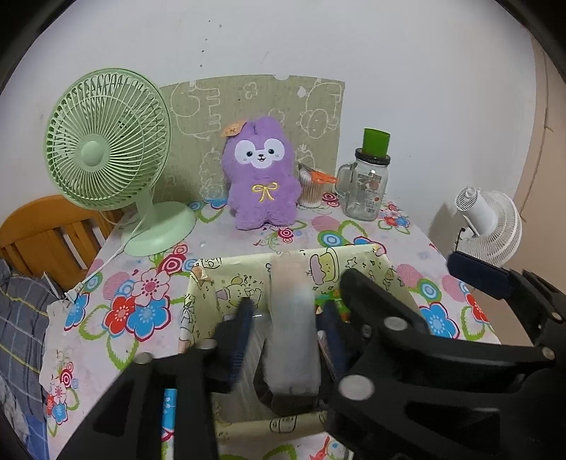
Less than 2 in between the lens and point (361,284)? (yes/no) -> no
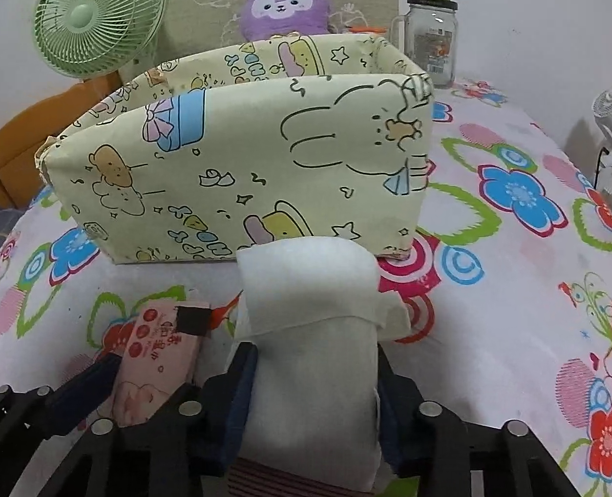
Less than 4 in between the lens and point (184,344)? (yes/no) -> no
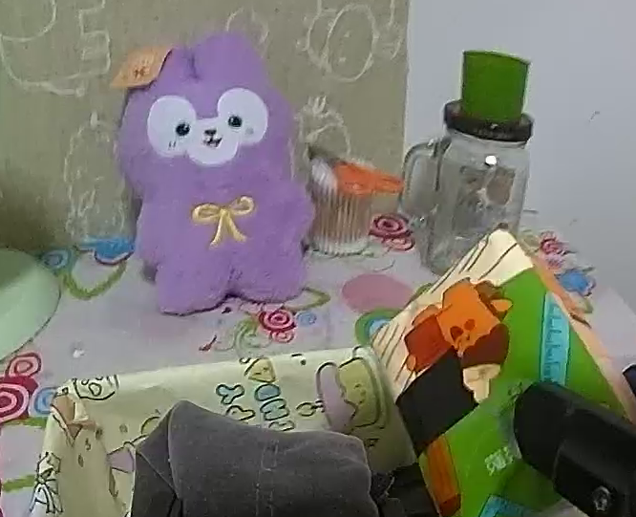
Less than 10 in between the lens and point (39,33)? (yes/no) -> no
